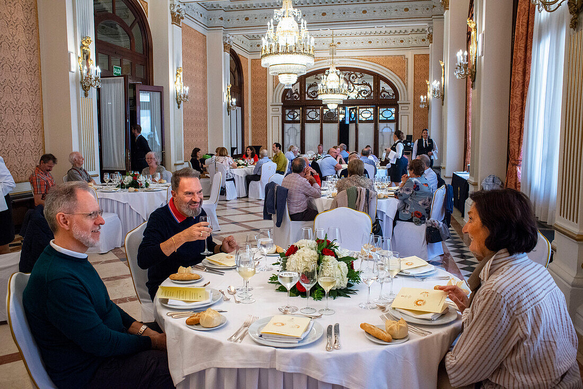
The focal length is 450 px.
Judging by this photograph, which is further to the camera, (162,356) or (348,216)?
(348,216)

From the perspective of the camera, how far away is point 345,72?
17953 mm

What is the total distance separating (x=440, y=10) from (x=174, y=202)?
39.0 ft

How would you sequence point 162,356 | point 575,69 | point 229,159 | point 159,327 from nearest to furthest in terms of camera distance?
point 162,356, point 159,327, point 575,69, point 229,159

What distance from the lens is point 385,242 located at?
2.36m

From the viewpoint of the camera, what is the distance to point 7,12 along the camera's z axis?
22.3 feet

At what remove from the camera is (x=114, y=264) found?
555cm

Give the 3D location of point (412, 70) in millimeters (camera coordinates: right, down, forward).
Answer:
(4518, -4657, 17000)

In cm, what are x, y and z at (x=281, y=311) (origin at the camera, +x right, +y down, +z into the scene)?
(-4, 52, 202)

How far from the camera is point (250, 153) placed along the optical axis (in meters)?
13.6

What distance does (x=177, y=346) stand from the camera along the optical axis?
190 cm

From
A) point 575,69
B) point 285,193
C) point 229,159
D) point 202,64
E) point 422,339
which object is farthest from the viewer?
point 202,64

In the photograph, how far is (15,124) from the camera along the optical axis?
7023 mm

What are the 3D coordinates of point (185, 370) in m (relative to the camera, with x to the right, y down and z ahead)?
(-0.43, 0.72, 1.86)

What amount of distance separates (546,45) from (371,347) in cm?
528

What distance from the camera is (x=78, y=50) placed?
7.79 m

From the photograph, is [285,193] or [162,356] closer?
[162,356]

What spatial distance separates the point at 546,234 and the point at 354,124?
13837 millimetres

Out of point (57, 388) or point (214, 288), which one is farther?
point (214, 288)

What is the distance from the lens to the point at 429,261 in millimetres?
5660

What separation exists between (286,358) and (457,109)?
10.0 meters

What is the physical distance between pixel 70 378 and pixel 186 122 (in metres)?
11.5

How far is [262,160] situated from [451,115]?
180 inches
